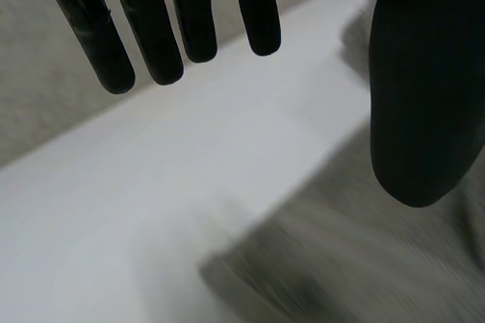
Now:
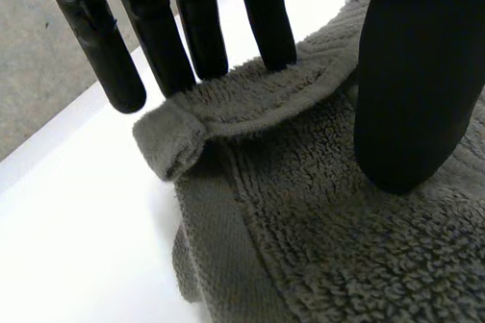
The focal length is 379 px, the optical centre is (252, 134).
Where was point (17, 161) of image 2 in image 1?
[9, 177]
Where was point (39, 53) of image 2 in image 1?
[45, 94]
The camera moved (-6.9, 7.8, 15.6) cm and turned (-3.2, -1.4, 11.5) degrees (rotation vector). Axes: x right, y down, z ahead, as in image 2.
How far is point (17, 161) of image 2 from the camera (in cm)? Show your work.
Same point in image 1: (9, 177)
Lens distortion: small
Without the rotation = (9, 177) rotated by (3.2, 1.4, -11.5) degrees = (35, 201)
Shift in y = 201 - 161 = 40 px
Pixels from centre = 201 - 134 = 67 px
Depth = (focal length · move down - pixels from centre · move ahead) / shift = (379 · 7.8 - 67 · 15.6) / 40 = (2956.2 - 1045.2) / 40 = 1911 / 40 = 47.8 cm
